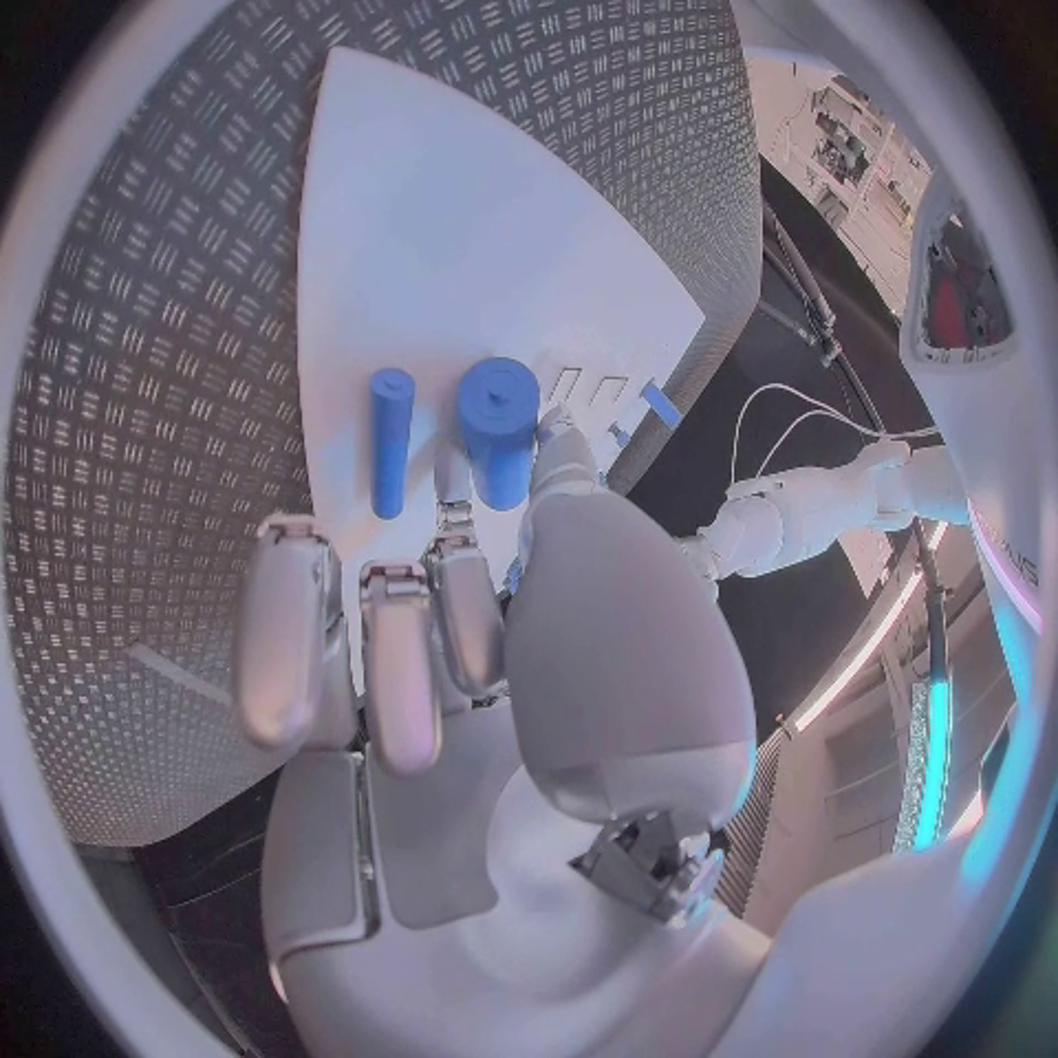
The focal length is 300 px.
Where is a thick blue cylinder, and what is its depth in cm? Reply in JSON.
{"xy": [499, 428], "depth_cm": 11.1}
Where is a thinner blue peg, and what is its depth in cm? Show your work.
Pixel: (391, 441)
Edge pixels: (392, 369), (392, 519)
Span in the image = 519 - 369 = 150 px
Real span ≈ 5.0 cm
Depth = focal length · real span / span in the image = 300 · 5.0 / 150 = 10.0 cm
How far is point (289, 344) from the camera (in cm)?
6.3
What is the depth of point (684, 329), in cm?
25.0
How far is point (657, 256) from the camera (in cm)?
14.4
